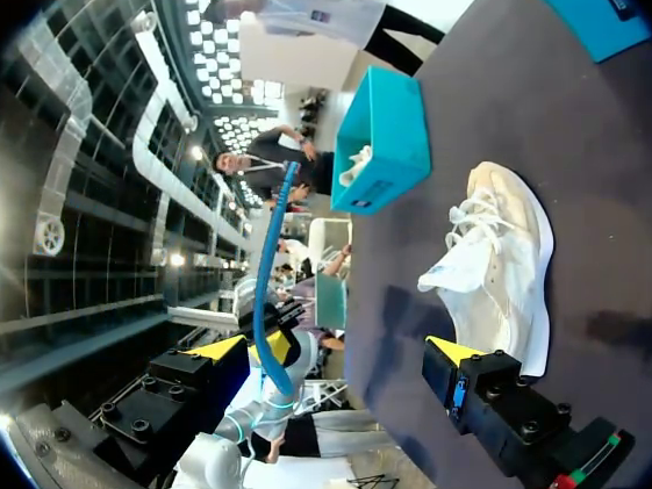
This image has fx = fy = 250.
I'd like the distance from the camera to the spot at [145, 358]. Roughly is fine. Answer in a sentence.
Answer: From where the picture was taken, the spot at [145, 358] is about 4.2m away.
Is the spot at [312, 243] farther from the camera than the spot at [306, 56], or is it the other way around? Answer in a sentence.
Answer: Between the spot at [312, 243] and the spot at [306, 56], the more distant from the lens is the spot at [306, 56].
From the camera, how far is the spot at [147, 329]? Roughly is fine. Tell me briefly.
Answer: Measured from the camera, the spot at [147, 329] is 4.3m away.
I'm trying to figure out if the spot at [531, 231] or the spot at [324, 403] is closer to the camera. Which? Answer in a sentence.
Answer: Comparing how far the spot at [531, 231] and the spot at [324, 403] are from the camera, the nearer is the spot at [531, 231].
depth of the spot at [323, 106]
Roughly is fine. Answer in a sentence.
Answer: From where the picture was taken, the spot at [323, 106] is about 5.9m away.
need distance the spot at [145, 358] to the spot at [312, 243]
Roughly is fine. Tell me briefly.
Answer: Straight-line distance, the spot at [145, 358] to the spot at [312, 243]: 5.3m.
